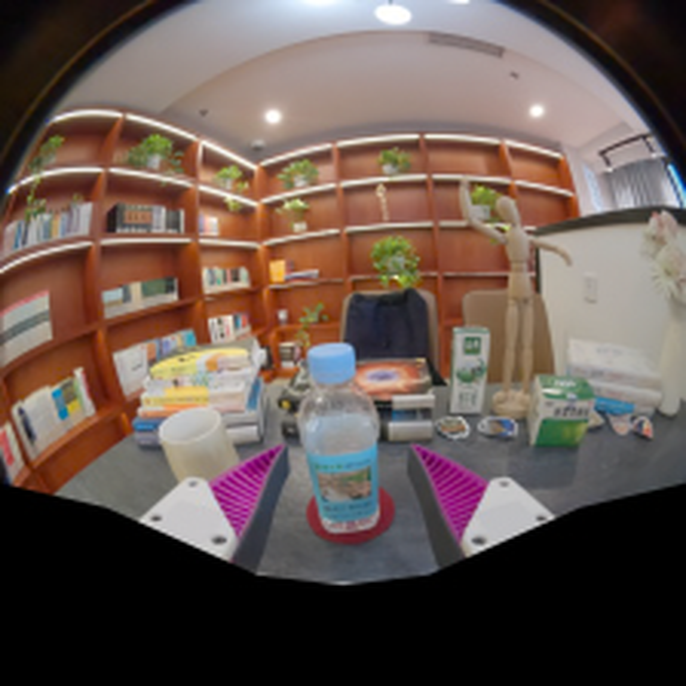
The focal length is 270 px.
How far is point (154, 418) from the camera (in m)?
0.34
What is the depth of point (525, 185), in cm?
166.2
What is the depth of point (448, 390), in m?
0.47
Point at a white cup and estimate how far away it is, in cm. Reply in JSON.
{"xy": [197, 445], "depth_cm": 21.6}
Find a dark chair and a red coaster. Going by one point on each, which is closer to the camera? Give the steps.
Dark chair: pixel (390, 323), depth ~ 96.7 cm
Red coaster: pixel (387, 512), depth ~ 21.9 cm
Comparison: 21.9 < 96.7
Answer: red coaster
